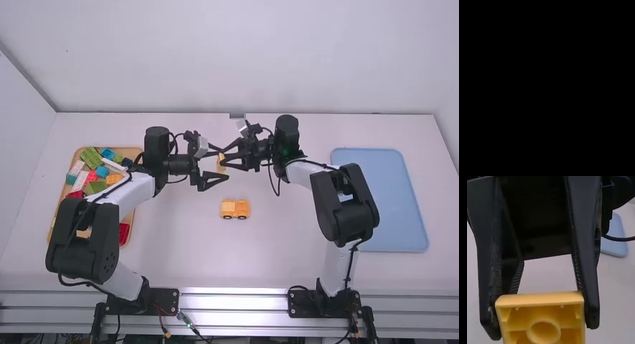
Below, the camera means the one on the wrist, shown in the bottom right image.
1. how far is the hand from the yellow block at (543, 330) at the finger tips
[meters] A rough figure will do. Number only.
0.02
